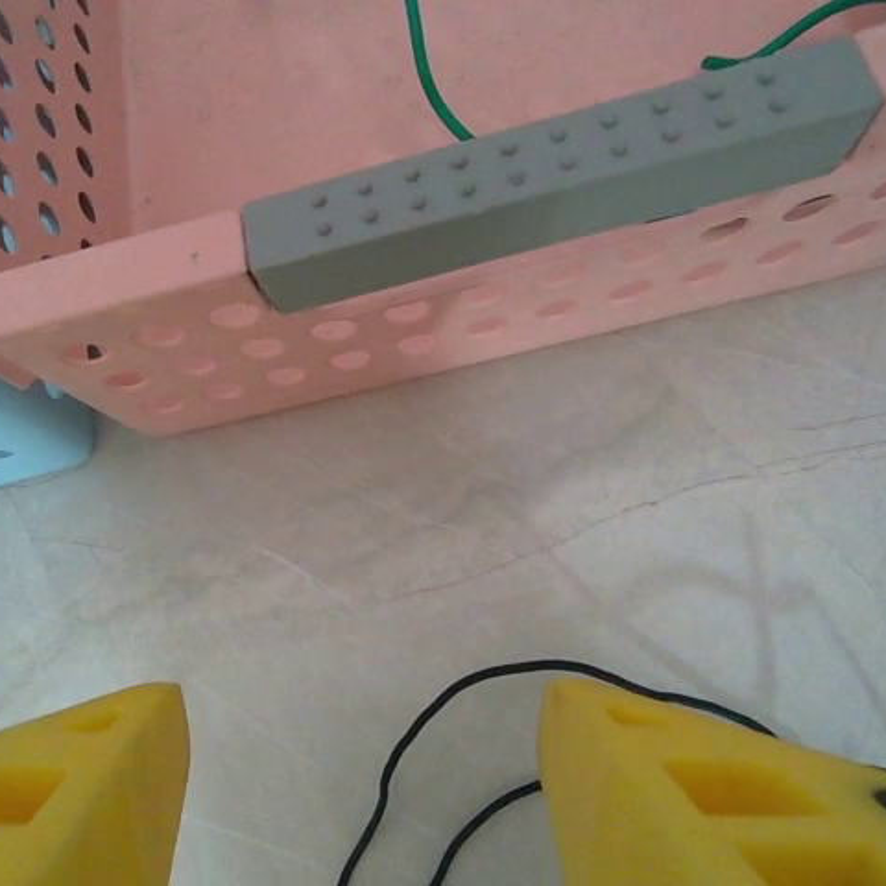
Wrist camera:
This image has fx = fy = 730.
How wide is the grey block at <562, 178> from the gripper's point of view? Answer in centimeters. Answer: 1.6
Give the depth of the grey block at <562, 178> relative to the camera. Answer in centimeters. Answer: 9.1
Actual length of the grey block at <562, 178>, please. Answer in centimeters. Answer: 7.9
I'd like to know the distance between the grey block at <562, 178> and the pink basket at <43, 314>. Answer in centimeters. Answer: 7.2
